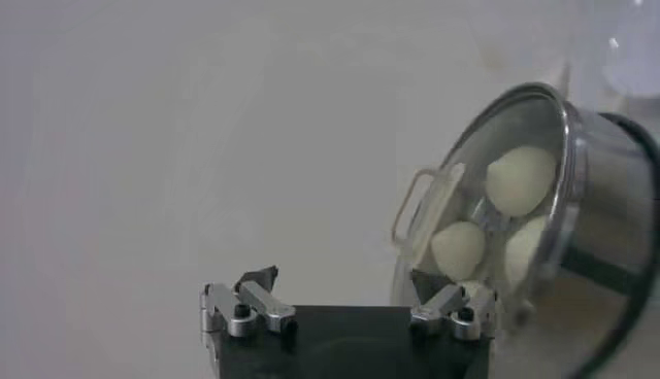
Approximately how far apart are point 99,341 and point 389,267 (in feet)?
1.857

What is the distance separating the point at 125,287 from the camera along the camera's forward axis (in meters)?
0.638

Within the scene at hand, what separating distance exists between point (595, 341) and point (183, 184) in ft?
2.064

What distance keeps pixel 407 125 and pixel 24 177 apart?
2.404 ft

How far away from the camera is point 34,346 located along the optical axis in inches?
24.91

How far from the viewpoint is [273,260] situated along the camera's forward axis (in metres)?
0.642

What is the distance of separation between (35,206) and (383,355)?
2.512ft

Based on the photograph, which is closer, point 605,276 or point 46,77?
point 605,276

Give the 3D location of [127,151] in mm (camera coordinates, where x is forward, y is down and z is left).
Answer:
(638, -74, 387)

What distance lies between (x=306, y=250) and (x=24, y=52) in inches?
25.41

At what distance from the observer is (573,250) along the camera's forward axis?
0.206m

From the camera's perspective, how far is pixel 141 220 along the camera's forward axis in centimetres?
63.9

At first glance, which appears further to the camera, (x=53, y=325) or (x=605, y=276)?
(x=53, y=325)

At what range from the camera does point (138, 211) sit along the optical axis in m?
0.638

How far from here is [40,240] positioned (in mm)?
634

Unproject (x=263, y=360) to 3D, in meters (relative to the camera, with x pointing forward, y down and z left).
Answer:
(0.130, 0.065, 0.026)

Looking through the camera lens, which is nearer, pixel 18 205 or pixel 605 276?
pixel 605 276

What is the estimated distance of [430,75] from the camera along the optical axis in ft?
2.131

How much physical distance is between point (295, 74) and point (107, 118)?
36.5 cm

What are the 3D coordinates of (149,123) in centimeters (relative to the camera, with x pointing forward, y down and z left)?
(63.9, -12.8, 34.6)

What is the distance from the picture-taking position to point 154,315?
637 millimetres
